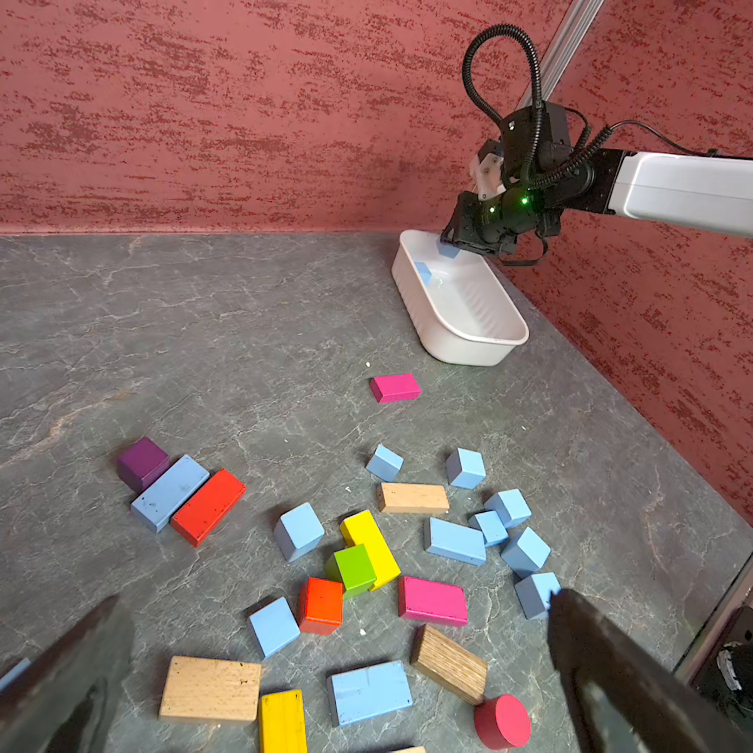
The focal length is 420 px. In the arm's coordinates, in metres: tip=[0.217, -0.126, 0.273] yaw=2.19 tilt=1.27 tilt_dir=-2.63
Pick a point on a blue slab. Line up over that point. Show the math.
Blue slab: pixel (179, 482)
Where the gripper would land: (211, 749)
Offset right in the image ≈ -0.063 m
Offset up in the image ≈ 0.165 m
Image right, in the arm's axes = (cos(yaw), sin(yaw)) = (cos(2.19), sin(2.19)) = (-0.580, 0.814)
Image up, in the arm's axes = (-sin(yaw), cos(yaw)) = (-0.814, -0.580)
Move = offset right * image right + offset up * image up = -0.063 * (-0.580, 0.814) + 0.165 * (-0.814, -0.580) = (-0.098, -0.147) m
Target = tip + move = (0.217, -0.126) + (-0.098, -0.147) = (0.119, -0.273) m
Length of the move = sqrt((-0.098)^2 + (-0.147)^2) = 0.177 m
Lined up before the move (within 0.02 m)? 0.177 >= 0.02, so no
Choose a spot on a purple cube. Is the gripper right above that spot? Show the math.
Purple cube: pixel (146, 461)
Where the gripper would land: (211, 749)
Offset right in the image ≈ -0.092 m
Offset up in the image ≈ 0.170 m
Image right, in the arm's axes = (cos(yaw), sin(yaw)) = (cos(2.19), sin(2.19)) = (-0.580, 0.814)
Image up, in the arm's axes = (-sin(yaw), cos(yaw)) = (-0.814, -0.580)
Move = offset right * image right + offset up * image up = -0.092 * (-0.580, 0.814) + 0.170 * (-0.814, -0.580) = (-0.085, -0.173) m
Target = tip + move = (0.217, -0.126) + (-0.085, -0.173) = (0.132, -0.299) m
Length of the move = sqrt((-0.085)^2 + (-0.173)^2) = 0.193 m
Lined up (within 0.02 m)? 0.193 >= 0.02, so no
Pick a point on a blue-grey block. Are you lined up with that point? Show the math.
Blue-grey block: pixel (452, 539)
Where the gripper would land: (211, 749)
Offset right in the image ≈ 0.201 m
Offset up in the image ≈ 0.153 m
Image right, in the arm's axes = (cos(yaw), sin(yaw)) = (cos(2.19), sin(2.19)) = (-0.580, 0.814)
Image up, in the arm's axes = (-sin(yaw), cos(yaw)) = (-0.814, -0.580)
Move = offset right * image right + offset up * image up = 0.201 * (-0.580, 0.814) + 0.153 * (-0.814, -0.580) = (-0.241, 0.075) m
Target = tip + move = (0.217, -0.126) + (-0.241, 0.075) = (-0.024, -0.051) m
Length of the move = sqrt((-0.241)^2 + 0.075^2) = 0.252 m
Lined up (within 0.02 m)? 0.252 >= 0.02, so no
